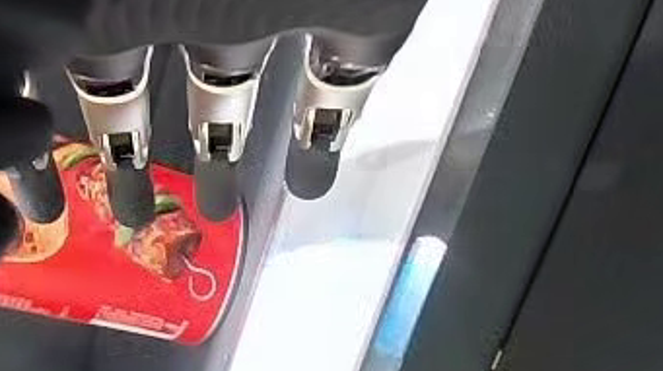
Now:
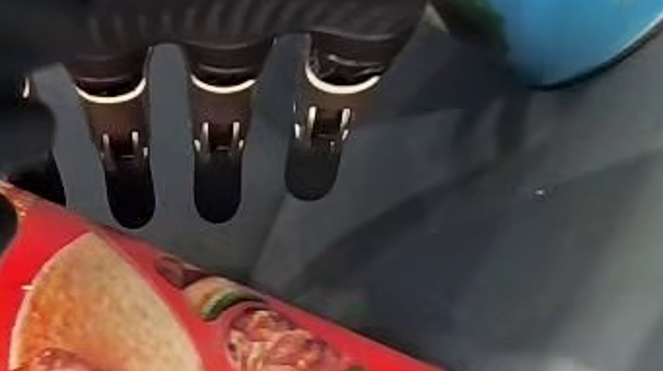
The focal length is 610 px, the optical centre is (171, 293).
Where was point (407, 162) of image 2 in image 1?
hidden
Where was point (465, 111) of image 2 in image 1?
hidden
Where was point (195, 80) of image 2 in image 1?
on the gripper
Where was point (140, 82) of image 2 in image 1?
on the gripper
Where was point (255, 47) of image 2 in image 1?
on the gripper
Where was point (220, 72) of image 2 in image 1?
on the gripper
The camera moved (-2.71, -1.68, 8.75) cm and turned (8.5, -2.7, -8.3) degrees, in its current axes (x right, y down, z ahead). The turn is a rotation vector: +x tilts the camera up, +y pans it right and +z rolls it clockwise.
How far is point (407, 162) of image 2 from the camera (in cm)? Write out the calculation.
Same point in image 1: hidden, so can't triangulate
Depth ≈ 21.5 cm
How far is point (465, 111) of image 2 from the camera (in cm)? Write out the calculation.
Same point in image 1: hidden, so can't triangulate
Depth ≈ 18.9 cm
